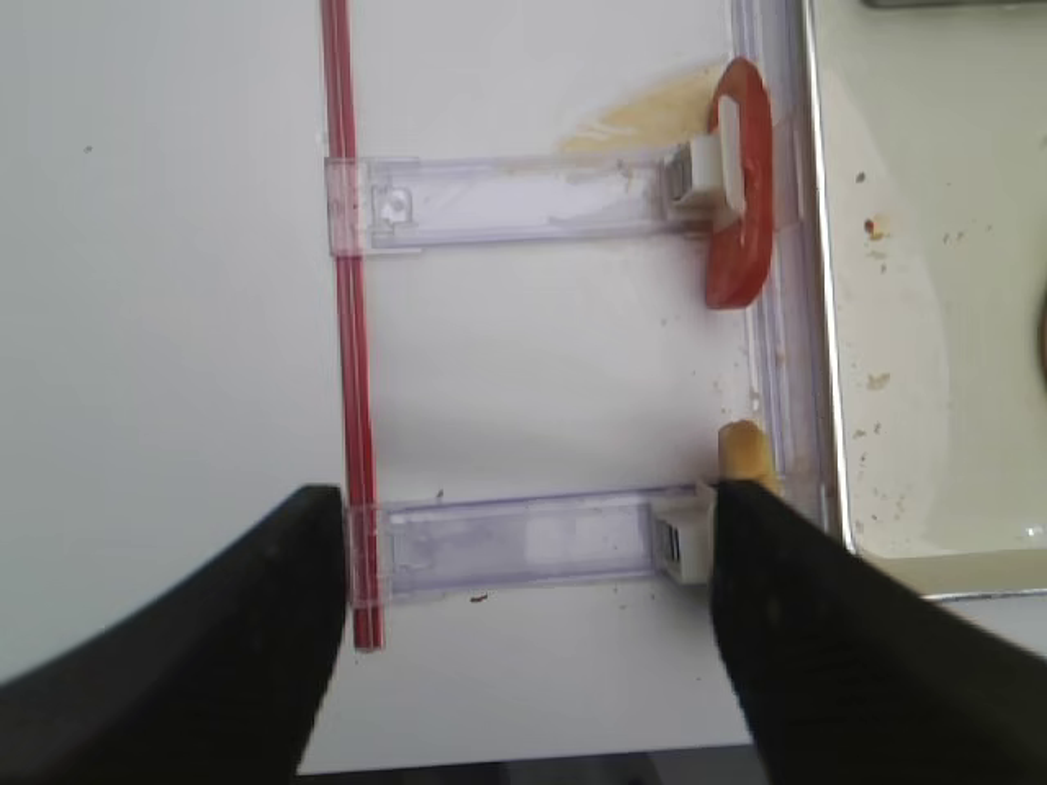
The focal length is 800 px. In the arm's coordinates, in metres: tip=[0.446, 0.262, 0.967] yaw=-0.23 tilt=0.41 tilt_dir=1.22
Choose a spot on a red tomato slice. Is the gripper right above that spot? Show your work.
Red tomato slice: pixel (740, 249)
Where the gripper would land: (496, 442)
Offset right in the image ≈ 0.084 m
Offset up in the image ≈ 0.071 m
Image right, in the arm's axes = (cos(yaw), sin(yaw)) = (cos(-0.23), sin(-0.23)) = (0.974, -0.228)
Image up, in the arm's axes = (-sin(yaw), cos(yaw)) = (0.228, 0.974)
Move = offset right × image right + offset up × image up = 0.084 × (0.974, -0.228) + 0.071 × (0.228, 0.974) = (0.098, 0.050) m
Goal = tip + move = (0.446, 0.262) + (0.098, 0.050) = (0.544, 0.312) m
Length of the move = √(0.098² + 0.050²) = 0.110 m
Lined up (within 0.02 m)? 0.110 ≥ 0.02, so no
